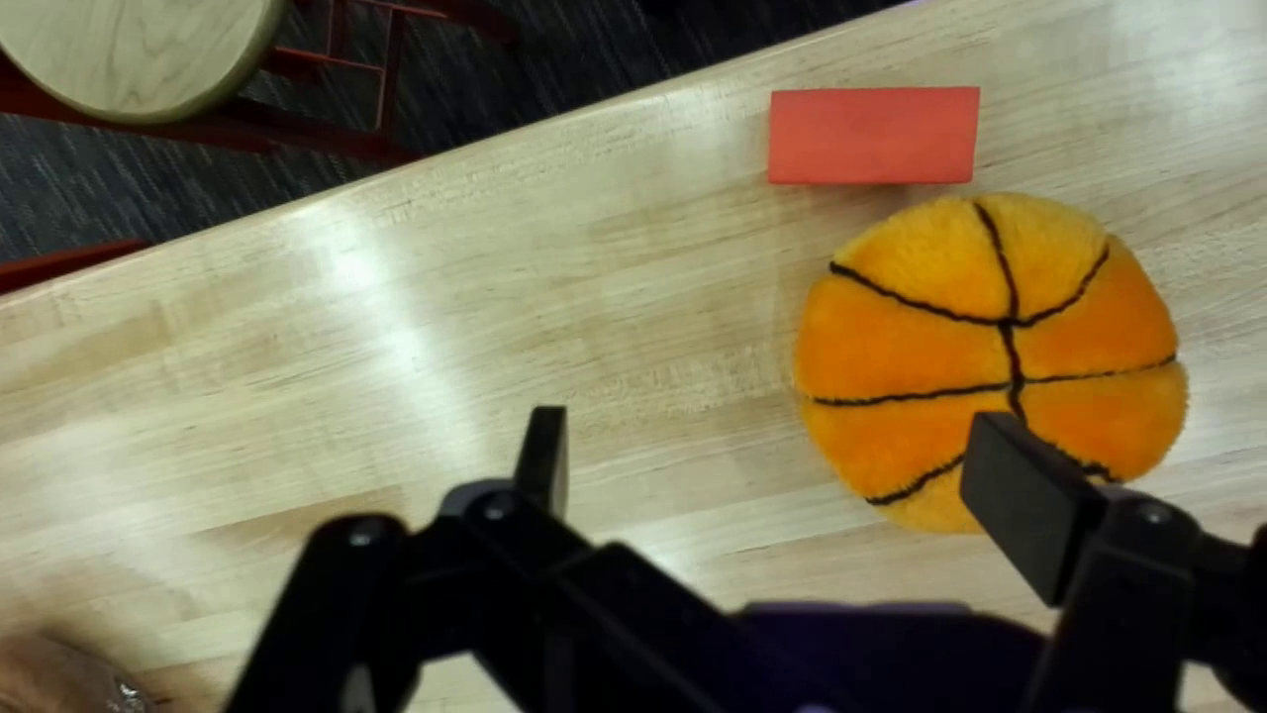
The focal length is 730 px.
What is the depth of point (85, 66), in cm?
69.1
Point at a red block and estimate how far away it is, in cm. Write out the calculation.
Position in the image: (874, 136)
Endpoints: (769, 135), (976, 135)
Span in pixels = 976 - 769 = 207 px
Physical span ≈ 8.0 cm
Distance from the camera = focal length · physical span / span in pixels = 730 · 8.0 / 207 = 28.2 cm
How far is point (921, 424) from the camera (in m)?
0.254
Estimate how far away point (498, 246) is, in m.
0.361
